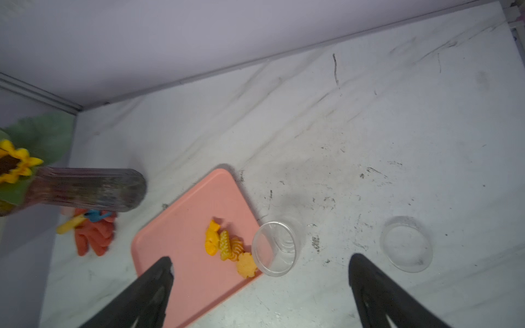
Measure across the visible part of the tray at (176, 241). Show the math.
True size ≈ 22.9 cm
Edges: (167, 208), (229, 296)
Size in the image = √((229 - 167)² + (296 - 208)²) = 108 px
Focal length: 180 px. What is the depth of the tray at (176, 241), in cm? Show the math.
Distance = focal length · true size / size in the image = 180 · 22.9 / 108 = 38.2 cm
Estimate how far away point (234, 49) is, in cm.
43.5
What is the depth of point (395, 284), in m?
0.071
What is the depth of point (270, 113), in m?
0.416
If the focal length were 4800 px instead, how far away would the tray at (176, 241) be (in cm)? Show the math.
Distance = focal length · true size / size in the image = 4800 · 22.9 / 108 = 1017.8 cm
